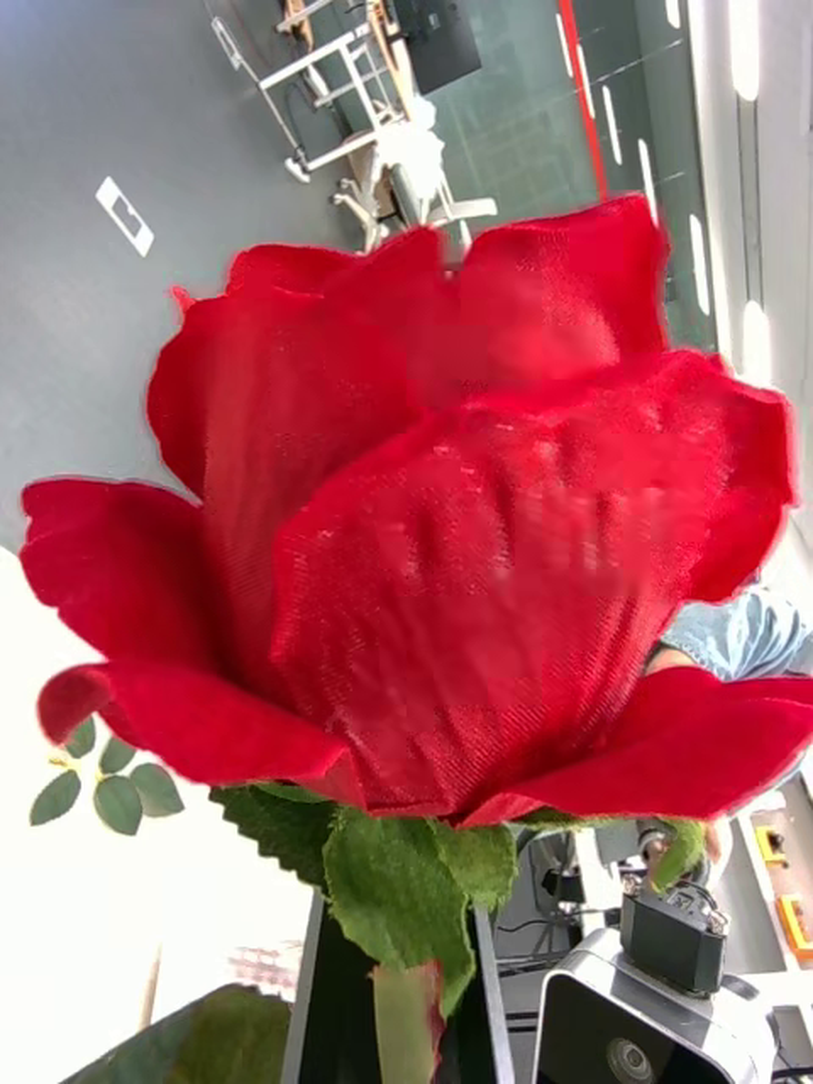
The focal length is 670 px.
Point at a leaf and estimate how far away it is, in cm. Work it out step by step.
Location: (63, 791)
Endpoints: (31, 824), (78, 777)
Span in the image = sqrt((78 - 31)^2 + (824 - 777)^2) = 66 px
Actual span: about 4.4 cm
Distance = focal length * actual span / span in the image = 670 * 4.4 / 66 = 44.7 cm
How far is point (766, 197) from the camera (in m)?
4.328
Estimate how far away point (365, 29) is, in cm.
343.0
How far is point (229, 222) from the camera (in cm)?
281.7
